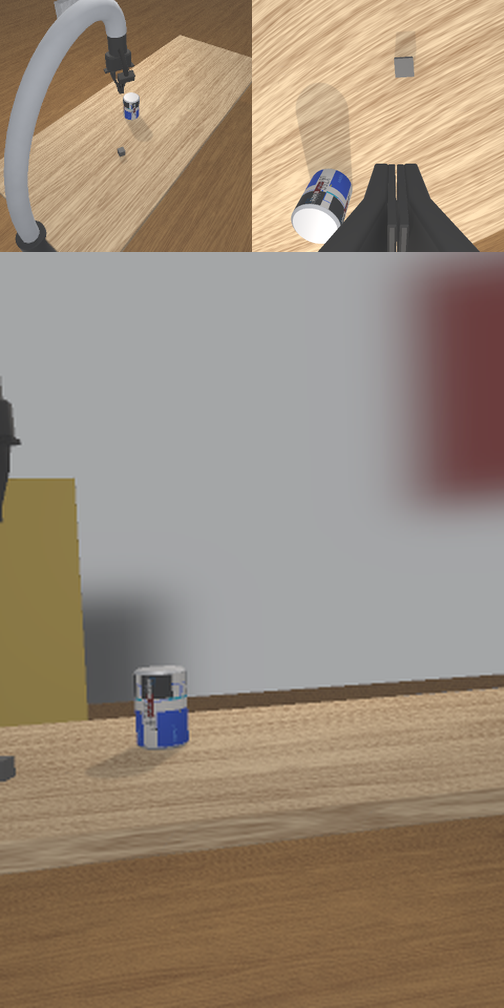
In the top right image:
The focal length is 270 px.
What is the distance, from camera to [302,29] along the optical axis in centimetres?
37.3

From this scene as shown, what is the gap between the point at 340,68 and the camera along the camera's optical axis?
389 mm

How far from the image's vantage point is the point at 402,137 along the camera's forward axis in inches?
16.41

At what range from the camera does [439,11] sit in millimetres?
350

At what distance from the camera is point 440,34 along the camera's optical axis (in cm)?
36.0

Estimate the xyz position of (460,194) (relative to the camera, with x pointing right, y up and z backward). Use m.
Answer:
(0.142, -0.118, -0.443)

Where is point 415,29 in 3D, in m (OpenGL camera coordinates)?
(0.053, 0.135, -0.362)

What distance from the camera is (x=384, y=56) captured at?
1.241 feet

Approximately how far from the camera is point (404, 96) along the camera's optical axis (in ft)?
1.30

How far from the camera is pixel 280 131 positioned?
431 mm

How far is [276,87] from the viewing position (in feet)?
1.33
